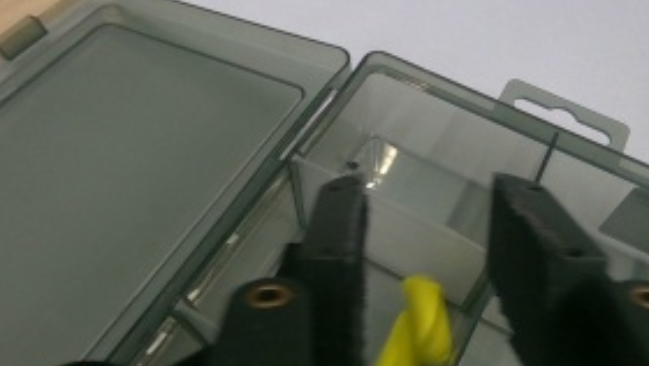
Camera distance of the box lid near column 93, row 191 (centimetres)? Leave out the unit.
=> 19
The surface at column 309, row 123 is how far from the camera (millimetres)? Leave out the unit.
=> 158
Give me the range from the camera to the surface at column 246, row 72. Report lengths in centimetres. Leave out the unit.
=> 20
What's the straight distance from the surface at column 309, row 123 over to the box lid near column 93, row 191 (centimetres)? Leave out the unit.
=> 8
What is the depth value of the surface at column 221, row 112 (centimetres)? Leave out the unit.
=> 20
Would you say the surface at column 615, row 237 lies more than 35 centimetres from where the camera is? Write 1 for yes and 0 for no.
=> 0
